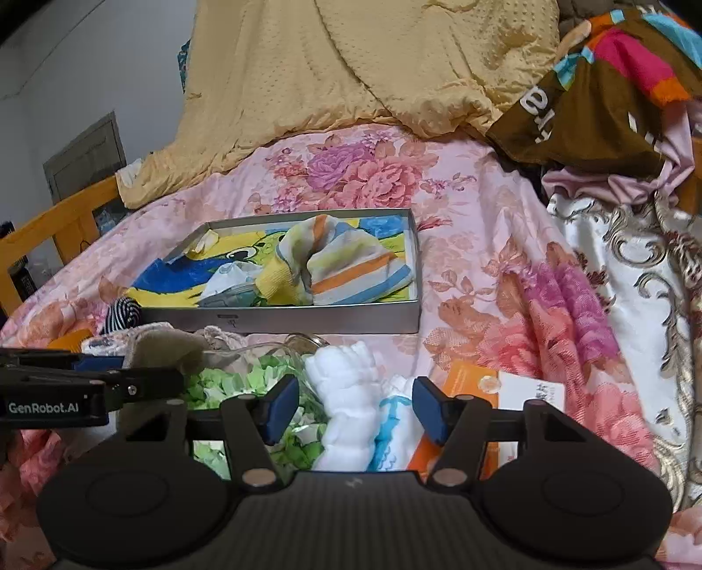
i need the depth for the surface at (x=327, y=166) The depth of the surface at (x=327, y=166) is 578 mm.
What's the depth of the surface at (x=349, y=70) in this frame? The camera sees the surface at (x=349, y=70) at a depth of 663 mm.
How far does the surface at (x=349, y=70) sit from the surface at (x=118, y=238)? Between the surface at (x=118, y=238) and the surface at (x=349, y=70), the distance is 656 mm.
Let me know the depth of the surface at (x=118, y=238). The surface at (x=118, y=238) has a depth from the camera of 388 mm.
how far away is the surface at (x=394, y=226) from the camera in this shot From where the picture was taken, the surface at (x=394, y=226) is about 462 mm away.
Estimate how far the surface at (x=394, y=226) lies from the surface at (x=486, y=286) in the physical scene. The surface at (x=486, y=286) and the surface at (x=394, y=226) sit about 198 mm from each other.
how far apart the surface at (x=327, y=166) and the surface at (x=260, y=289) Straight-line distance, the surface at (x=327, y=166) to the surface at (x=260, y=289): 378 mm.
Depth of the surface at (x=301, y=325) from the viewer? The camera is separated from the surface at (x=301, y=325) by 287 mm.
